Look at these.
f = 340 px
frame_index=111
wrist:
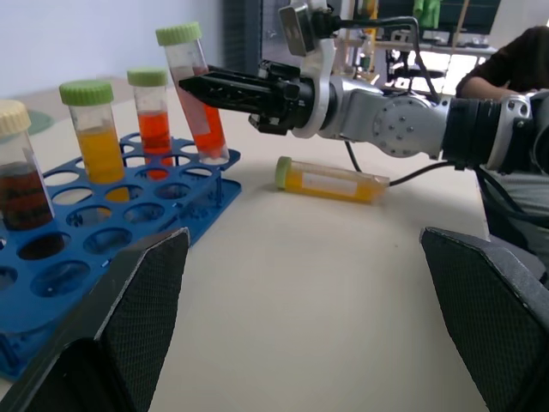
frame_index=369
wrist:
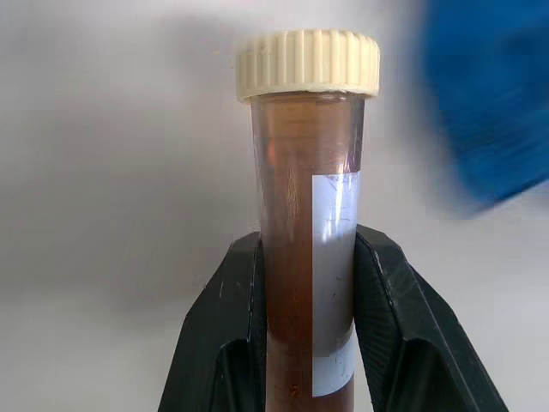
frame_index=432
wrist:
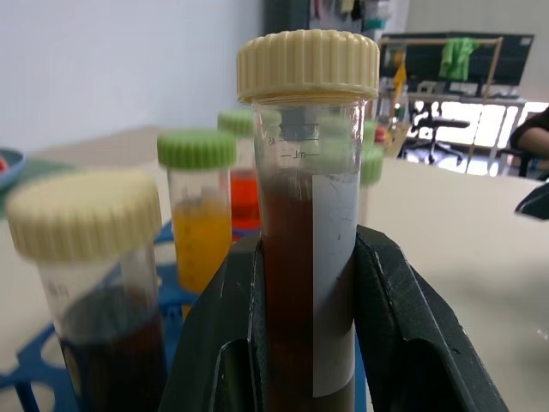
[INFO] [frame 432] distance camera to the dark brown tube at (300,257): 76 millimeters.
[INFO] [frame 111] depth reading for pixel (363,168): 423 millimeters.
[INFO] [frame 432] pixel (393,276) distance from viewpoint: 67 millimeters.
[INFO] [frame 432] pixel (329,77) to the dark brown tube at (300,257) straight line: 39 millimeters.
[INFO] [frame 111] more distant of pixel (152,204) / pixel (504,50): Pixel (504,50).
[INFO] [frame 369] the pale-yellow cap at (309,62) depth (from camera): 67 millimeters.
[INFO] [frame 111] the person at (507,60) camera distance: 1077 millimeters.
